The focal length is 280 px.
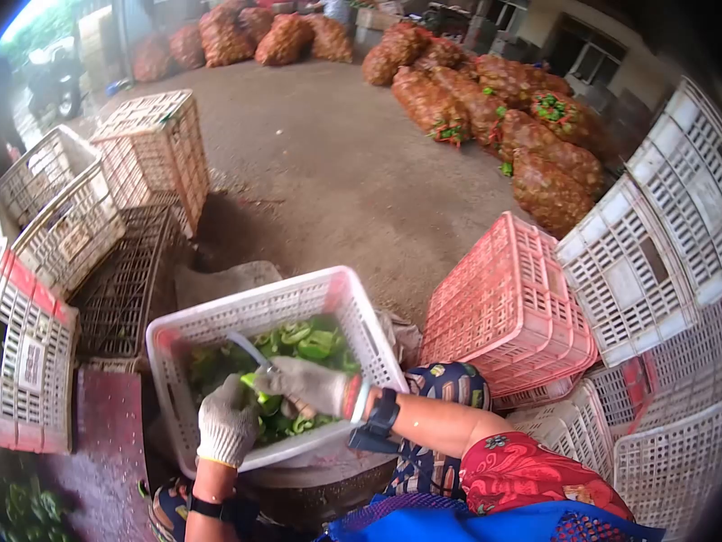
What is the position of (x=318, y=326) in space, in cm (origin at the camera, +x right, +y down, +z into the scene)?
(-12.5, 16.3, 81.1)

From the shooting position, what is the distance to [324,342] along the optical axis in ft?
2.53

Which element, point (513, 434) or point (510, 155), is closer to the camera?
point (513, 434)

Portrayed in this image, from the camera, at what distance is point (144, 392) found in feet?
1.49

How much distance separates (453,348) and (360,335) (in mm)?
246

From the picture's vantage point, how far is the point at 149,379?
1.495 feet

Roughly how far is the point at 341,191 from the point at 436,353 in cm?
79.1

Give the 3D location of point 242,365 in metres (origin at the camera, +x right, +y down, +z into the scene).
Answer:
(-0.326, 0.260, 0.686)

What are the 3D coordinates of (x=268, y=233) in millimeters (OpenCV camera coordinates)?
(-351, -144, 1012)

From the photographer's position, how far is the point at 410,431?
331mm

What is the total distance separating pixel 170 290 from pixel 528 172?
70.88 inches

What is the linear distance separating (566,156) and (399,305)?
4.607 ft

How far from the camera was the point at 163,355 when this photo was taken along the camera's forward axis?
19.50 inches

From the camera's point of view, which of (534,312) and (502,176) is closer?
(534,312)

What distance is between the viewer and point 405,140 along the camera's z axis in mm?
1527

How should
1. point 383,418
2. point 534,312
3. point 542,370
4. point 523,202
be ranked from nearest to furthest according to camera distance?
point 383,418, point 534,312, point 542,370, point 523,202

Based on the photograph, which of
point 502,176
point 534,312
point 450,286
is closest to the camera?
point 534,312

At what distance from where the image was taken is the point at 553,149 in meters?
1.28

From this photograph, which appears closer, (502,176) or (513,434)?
(513,434)

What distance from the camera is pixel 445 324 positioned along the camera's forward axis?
788 millimetres

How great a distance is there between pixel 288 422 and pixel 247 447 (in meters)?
0.38

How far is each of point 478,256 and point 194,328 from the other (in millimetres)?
754

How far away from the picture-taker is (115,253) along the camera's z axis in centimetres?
57.8
